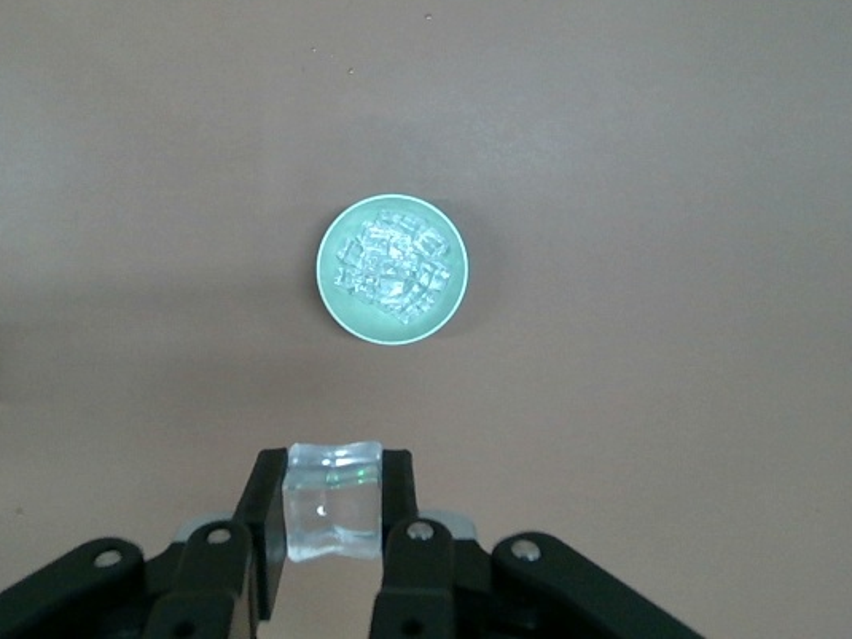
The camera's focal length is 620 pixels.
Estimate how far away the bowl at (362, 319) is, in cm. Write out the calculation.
Physical span: about 13.6 cm
Edges: (317, 270), (467, 270)
Apparent span = 467 - 317 = 150 px
Distance from the camera = focal length * physical span / apparent span = 620 * 13.6 / 150 = 56.2 cm
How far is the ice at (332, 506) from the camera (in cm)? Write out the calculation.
Physical span: about 2.4 cm
Edges: (331, 447), (334, 554)
Apparent span = sqrt((334 - 331)^2 + (554 - 447)^2) = 107 px
Distance from the camera = focal length * physical span / apparent span = 620 * 2.4 / 107 = 13.9 cm
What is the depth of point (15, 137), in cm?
59.4
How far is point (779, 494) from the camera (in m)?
0.612
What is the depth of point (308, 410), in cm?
61.5
